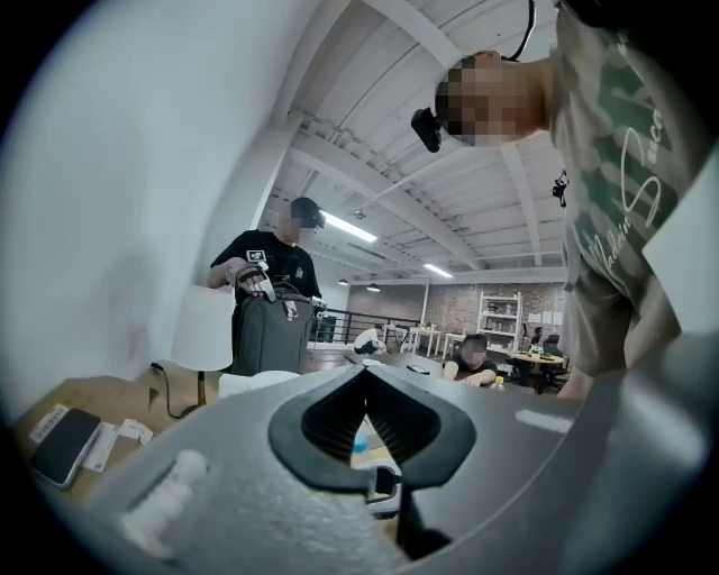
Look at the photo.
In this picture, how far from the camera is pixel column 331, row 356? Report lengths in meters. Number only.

3.294

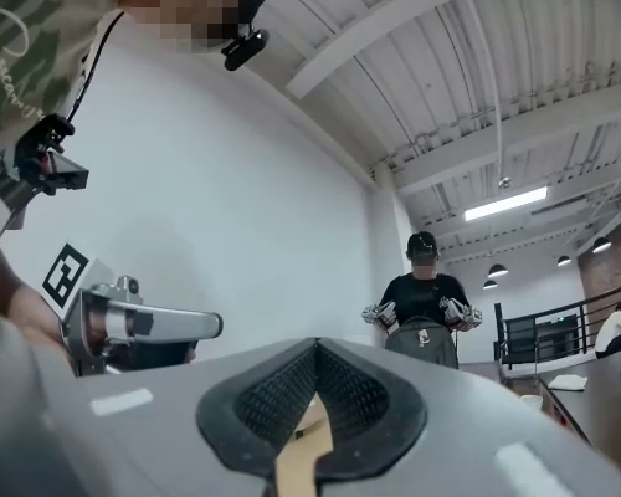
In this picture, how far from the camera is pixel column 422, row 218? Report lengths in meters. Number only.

3.239

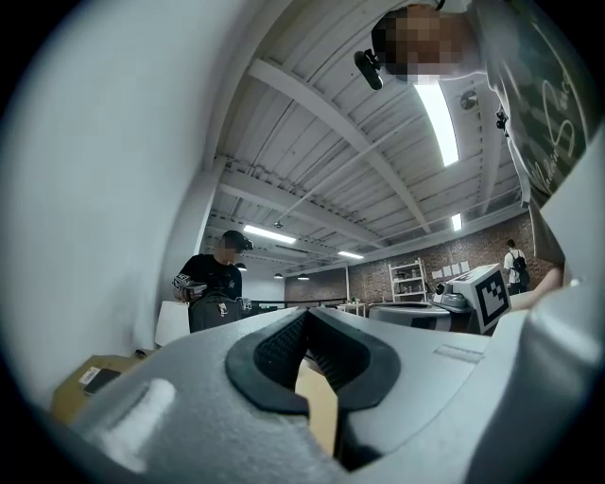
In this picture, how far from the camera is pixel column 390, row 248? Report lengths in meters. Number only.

4.385

